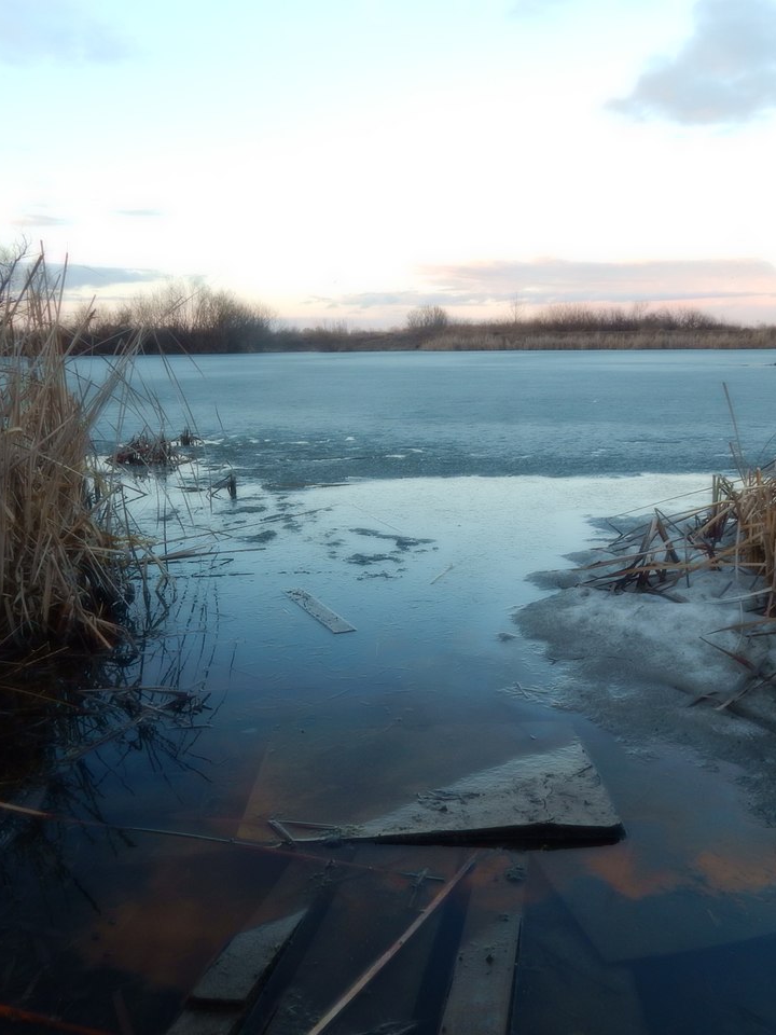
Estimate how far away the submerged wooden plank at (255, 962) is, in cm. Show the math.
Endpoints: (189, 1000), (307, 910)
Physical size ≈ 29.7 cm
Apparent size = √((307 − 189)² + (1000 − 910)²) = 148 px
Focal length ≈ 840 px
Depth = focal length × physical size / apparent size = 840 × 29.7 / 148 = 168.6 cm
